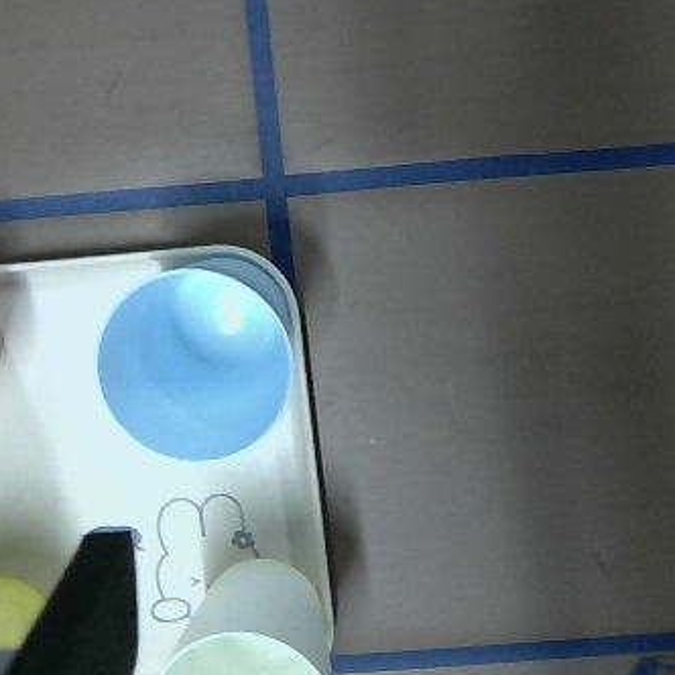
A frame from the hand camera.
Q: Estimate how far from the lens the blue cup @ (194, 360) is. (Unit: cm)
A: Looks like 43.6 cm.
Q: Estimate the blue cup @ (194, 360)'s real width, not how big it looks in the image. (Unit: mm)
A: It measures about 77 mm.
